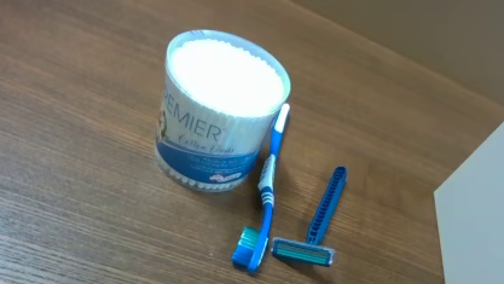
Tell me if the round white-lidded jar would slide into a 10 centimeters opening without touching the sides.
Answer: Yes.
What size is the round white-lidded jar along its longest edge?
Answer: Roughly 10.8 centimeters.
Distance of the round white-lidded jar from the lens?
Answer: Roughly 24.7 centimeters.
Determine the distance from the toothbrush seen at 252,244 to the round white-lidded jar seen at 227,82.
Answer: Roughly 10.5 centimeters.
